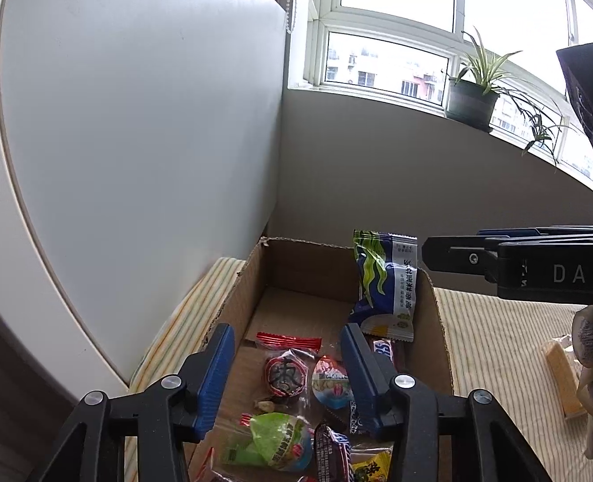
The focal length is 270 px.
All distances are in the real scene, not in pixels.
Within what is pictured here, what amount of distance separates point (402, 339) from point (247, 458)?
16.1 centimetres

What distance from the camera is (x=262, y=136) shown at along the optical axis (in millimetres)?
488

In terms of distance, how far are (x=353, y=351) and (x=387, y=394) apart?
2.5cm

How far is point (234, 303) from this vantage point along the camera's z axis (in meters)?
0.206

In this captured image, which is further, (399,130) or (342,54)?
(342,54)

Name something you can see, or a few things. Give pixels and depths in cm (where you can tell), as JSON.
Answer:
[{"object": "open cardboard box", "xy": [248, 284], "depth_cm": 23.5}, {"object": "potted plant", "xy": [473, 97], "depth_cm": 51.3}, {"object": "green jelly cup", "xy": [279, 441], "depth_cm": 13.3}, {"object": "white panel", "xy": [138, 141], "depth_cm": 16.0}, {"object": "wafer packet", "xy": [561, 377]}]

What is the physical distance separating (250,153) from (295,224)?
35.8 cm

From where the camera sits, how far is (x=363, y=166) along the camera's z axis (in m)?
0.657

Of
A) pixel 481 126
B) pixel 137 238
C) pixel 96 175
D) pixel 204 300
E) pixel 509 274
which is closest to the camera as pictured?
pixel 509 274

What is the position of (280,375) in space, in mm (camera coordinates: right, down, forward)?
(-11, 94, 176)

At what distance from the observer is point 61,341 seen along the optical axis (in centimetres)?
9.9

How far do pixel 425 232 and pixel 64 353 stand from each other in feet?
2.632

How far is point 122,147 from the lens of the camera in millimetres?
144

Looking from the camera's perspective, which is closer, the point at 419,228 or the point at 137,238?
the point at 137,238

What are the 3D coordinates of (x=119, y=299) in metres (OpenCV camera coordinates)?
(-0.126, 0.040, 0.163)

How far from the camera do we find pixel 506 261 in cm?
7.1

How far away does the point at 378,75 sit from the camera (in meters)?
1.164

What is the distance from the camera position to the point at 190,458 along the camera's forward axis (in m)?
0.132
